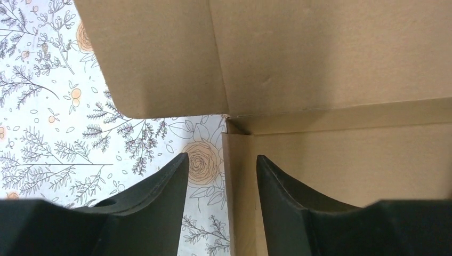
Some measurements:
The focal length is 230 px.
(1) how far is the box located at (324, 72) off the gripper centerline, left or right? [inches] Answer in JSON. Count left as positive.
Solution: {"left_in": -1.8}
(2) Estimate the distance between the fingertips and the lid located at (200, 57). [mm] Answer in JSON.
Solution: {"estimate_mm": 71}
